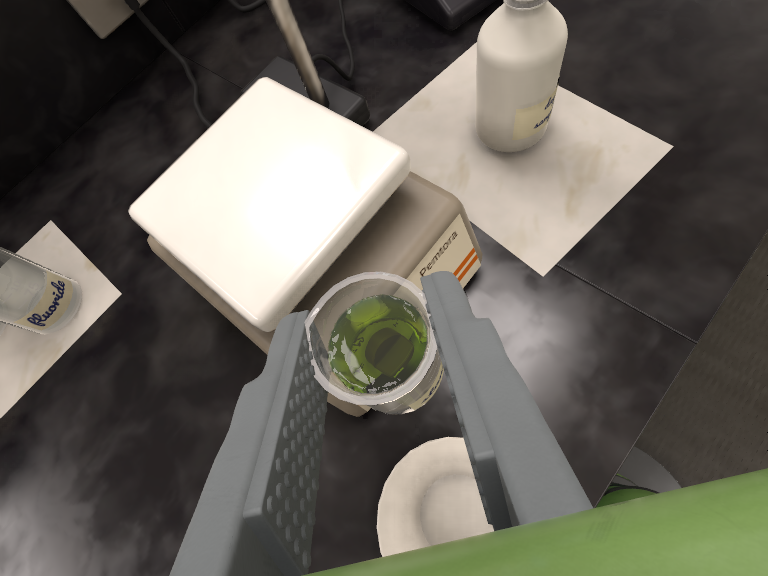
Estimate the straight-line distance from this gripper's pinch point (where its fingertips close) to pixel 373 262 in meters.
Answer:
0.089

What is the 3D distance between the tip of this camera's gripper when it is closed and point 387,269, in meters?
0.085

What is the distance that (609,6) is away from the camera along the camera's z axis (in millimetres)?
363

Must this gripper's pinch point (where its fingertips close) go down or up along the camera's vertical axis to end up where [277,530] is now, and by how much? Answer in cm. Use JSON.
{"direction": "down", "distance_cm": 3.7}

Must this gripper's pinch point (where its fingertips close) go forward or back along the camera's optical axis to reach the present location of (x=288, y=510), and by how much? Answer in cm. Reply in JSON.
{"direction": "back", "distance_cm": 6.8}

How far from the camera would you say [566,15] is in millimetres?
368

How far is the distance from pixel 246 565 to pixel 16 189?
519 mm

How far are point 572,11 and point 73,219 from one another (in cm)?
49.4

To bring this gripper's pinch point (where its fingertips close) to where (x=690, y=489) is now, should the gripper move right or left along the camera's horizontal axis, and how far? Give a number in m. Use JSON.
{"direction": "right", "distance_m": 0.036}

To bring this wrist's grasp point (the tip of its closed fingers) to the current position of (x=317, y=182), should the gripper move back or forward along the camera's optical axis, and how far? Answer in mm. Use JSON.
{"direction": "forward", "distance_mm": 71}

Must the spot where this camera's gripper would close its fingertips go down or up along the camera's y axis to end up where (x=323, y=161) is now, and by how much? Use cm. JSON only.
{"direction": "up", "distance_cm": 7.3}

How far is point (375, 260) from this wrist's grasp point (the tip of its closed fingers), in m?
0.089

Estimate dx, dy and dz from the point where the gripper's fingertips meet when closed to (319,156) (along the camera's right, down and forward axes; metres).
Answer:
(-0.031, -0.076, 0.077)

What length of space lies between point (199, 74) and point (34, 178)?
7.78 inches

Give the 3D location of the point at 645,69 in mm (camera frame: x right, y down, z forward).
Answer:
(208, -174, 331)

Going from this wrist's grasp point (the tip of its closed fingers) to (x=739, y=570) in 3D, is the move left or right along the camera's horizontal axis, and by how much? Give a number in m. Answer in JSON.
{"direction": "right", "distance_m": 0.033}

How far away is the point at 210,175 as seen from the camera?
233 mm

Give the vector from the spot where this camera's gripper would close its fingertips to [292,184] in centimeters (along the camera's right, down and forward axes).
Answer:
(-4.4, -6.0, 7.3)

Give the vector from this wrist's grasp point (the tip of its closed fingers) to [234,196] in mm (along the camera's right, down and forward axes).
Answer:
(-77, -55, 78)

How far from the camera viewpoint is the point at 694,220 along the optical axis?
0.278 m
